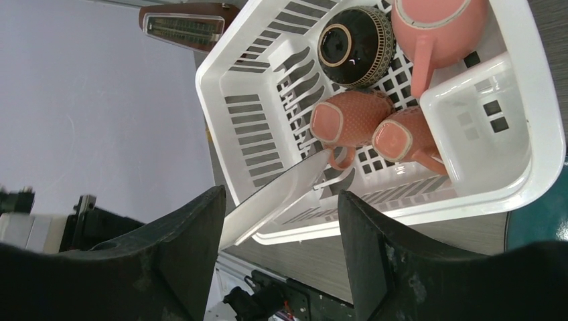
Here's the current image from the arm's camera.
Operator: is the pink mugs at (x=348, y=117) further away than 20 centimeters from cam
Reply YES or NO.
Robot: YES
Operator: What is the distance between the camera and the surface at (x=246, y=289)? I need it in cm. Number only.
Robot: 80.9
Operator: Distance, the surface at (x=310, y=308) to the pink mugs at (x=348, y=117)? I need it in cm. Number only.
Robot: 46.3
Operator: what depth is the surface at (x=279, y=59) at
I need it in cm. Number only.
Robot: 47.8
Operator: Checking: how far is the surface at (x=482, y=171) from my camera right now? I need it in cm. Number only.
Robot: 27.3
Operator: Can you estimate how far the surface at (x=119, y=105) is from the surface at (x=297, y=306)? I need it in cm. Number only.
Robot: 65.5
Operator: From where this photo was taken, how far away is the surface at (x=310, y=308)? I need it in cm. Number only.
Robot: 62.0
Operator: Between the surface at (x=482, y=171) and the surface at (x=529, y=87), what's the distance? I need it in cm. Number only.
Robot: 10.5
